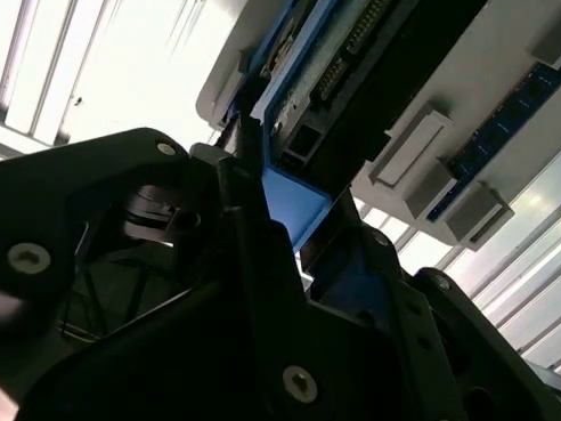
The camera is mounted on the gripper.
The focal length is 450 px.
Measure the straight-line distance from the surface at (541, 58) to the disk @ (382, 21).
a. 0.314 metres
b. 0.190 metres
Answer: b
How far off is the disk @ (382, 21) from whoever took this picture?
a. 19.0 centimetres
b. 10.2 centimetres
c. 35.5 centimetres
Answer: b
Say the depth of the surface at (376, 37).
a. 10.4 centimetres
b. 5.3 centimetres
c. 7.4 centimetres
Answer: a
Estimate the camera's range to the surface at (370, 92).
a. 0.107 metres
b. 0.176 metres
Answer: a
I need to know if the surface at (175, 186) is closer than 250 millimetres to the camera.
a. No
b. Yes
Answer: b
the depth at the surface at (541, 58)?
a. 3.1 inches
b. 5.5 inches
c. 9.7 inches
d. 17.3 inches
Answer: c
